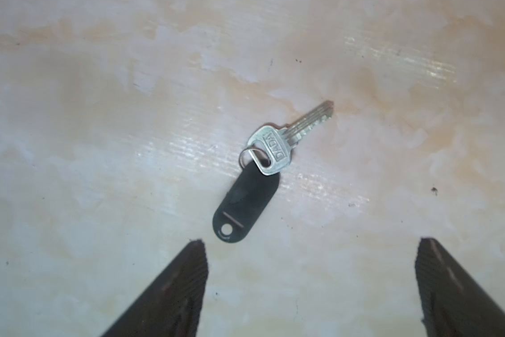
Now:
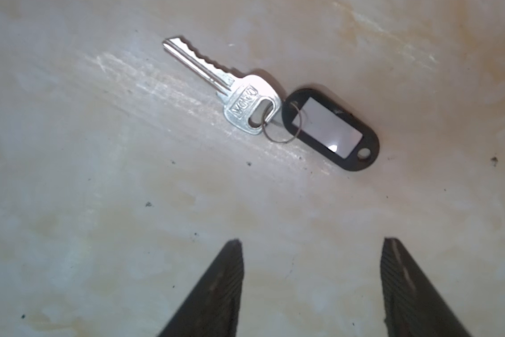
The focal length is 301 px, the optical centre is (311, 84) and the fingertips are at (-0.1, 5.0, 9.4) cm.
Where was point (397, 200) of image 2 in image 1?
[366, 237]
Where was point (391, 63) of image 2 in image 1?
[331, 133]
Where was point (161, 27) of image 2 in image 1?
[165, 145]
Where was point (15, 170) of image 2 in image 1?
[82, 267]
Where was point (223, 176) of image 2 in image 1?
[228, 244]
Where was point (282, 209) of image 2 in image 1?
[277, 260]
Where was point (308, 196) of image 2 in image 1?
[295, 247]
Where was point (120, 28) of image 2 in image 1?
[138, 152]
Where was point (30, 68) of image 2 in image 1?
[85, 191]
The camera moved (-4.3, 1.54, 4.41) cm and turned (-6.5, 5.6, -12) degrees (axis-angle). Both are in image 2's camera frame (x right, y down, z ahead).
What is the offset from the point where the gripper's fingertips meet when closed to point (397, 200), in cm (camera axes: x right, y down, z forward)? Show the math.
Same point in image 1: (366, 237)
Lens distortion: small
Without the rotation = (366, 237) rotated by (6.5, -5.6, 12) degrees = (307, 200)
Parallax in x = 307 - 397 = -90 px
Pixels from centre = 307 - 311 = -4 px
Depth = (focal length × move right - pixels from centre × move ahead) / parallax = (301 × (-4.3) - (-4) × 4.41) / (-90) = (-1294.3 - (-17.64)) / (-90) = -1276.66 / (-90) = 14.2 cm
Right of the camera ≈ 4.0 cm
Down from the camera ≈ 5.1 cm
Offset = (right, down, depth) - fingertips = (4.0, 5.1, 14.2) - (-0.1, 5.0, 9.4) = (4.1, 0.1, 4.8) cm
Is that point where the fingertips would close? no
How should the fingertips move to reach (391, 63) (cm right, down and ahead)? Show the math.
Same point in image 1: (331, 133)
Lens distortion: small
Without the rotation = (331, 133) rotated by (6.5, -5.6, 12) degrees = (295, 99)
Parallax in x = 295 - 391 = -96 px
Pixels from centre = 295 - 311 = -16 px
Depth = (focal length × move right - pixels from centre × move ahead) / parallax = (301 × (-4.3) - (-16) × 4.41) / (-96) = (-1294.3 - (-70.56)) / (-96) = -1223.74 / (-96) = 12.7 cm
Right of the camera = (x - centre x) × depth / focal length = (391 - 311) × 12.7 / 301 = 3.4 cm
Down from the camera = (y - centre y) × depth / focal length = (63 - 84) × 12.7 / 301 = -0.9 cm
Offset = (right, down, depth) - fingertips = (3.4, -0.9, 12.7) - (-0.1, 5.0, 9.4) = (3.5, -5.9, 3.3) cm
Is that point where the fingertips would close? no
